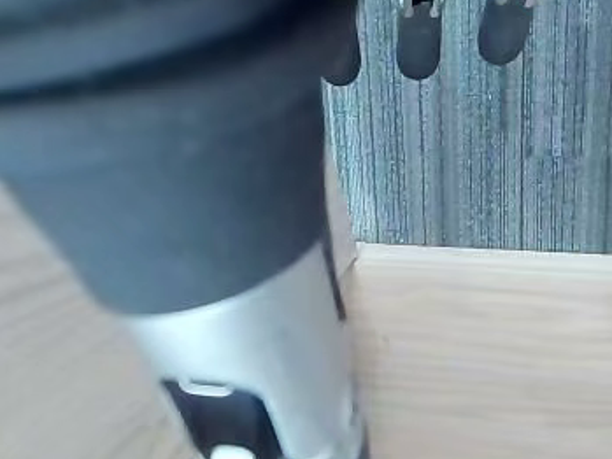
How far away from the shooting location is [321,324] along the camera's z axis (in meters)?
0.065

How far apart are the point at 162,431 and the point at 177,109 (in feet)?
1.032

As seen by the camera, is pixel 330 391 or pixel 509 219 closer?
pixel 330 391

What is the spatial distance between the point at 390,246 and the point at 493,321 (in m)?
0.152

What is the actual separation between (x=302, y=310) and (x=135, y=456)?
0.285 metres

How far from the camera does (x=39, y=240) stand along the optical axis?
0.268 meters

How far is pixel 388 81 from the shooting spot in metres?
0.598

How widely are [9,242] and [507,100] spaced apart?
48.8cm

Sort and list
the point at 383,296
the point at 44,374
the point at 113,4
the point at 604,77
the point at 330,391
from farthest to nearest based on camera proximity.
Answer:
the point at 383,296 → the point at 604,77 → the point at 44,374 → the point at 330,391 → the point at 113,4

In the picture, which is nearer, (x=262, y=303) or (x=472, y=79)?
(x=262, y=303)

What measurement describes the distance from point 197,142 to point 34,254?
0.807 feet

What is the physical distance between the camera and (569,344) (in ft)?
1.808

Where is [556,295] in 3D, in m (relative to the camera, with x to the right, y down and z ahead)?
(0.262, 0.070, 0.540)

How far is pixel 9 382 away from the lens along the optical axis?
9.79 inches

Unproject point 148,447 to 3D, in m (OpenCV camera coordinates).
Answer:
(-0.087, 0.121, 0.315)

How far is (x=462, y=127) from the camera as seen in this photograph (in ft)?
1.919

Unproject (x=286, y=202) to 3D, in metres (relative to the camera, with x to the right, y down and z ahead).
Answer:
(-0.002, -0.003, 0.056)

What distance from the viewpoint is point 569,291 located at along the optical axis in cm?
53.5

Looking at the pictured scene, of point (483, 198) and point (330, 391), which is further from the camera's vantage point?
point (483, 198)

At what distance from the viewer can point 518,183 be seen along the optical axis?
1.910 feet

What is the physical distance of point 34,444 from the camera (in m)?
0.255

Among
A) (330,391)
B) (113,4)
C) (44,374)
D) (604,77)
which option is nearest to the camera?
(113,4)

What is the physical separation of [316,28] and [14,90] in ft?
0.089
